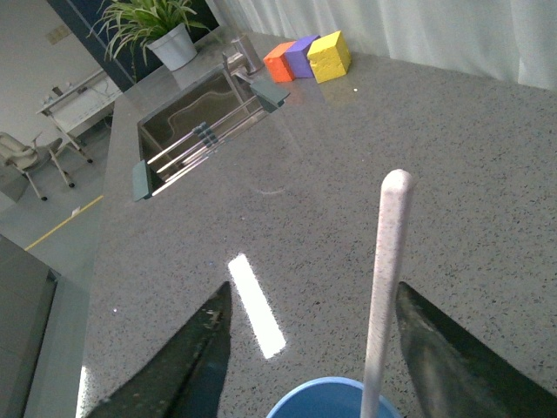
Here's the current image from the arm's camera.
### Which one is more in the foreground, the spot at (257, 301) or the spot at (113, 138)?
Pretty sure it's the spot at (257, 301).

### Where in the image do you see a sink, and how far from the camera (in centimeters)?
(204, 113), 98 cm

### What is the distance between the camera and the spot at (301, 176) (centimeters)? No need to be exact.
It's roughly 49 cm from the lens.

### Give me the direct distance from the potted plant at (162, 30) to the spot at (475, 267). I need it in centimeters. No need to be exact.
Somewhere around 137 cm.

